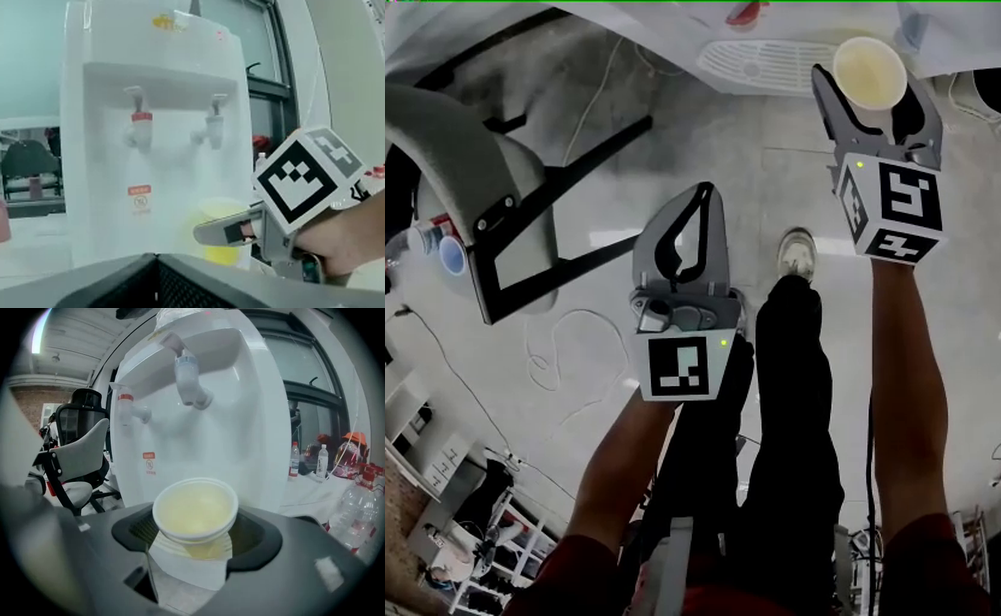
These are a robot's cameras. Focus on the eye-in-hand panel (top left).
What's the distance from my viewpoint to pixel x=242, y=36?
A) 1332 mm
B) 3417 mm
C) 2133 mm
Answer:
A
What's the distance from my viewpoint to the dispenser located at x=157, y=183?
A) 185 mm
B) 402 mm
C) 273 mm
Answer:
C
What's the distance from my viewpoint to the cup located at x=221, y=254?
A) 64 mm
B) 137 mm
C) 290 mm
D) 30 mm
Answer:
C
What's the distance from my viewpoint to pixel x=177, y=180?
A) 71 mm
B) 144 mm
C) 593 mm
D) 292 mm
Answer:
D
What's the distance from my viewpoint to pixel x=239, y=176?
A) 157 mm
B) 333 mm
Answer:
B
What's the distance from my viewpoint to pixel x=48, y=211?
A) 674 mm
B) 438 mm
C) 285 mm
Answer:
A
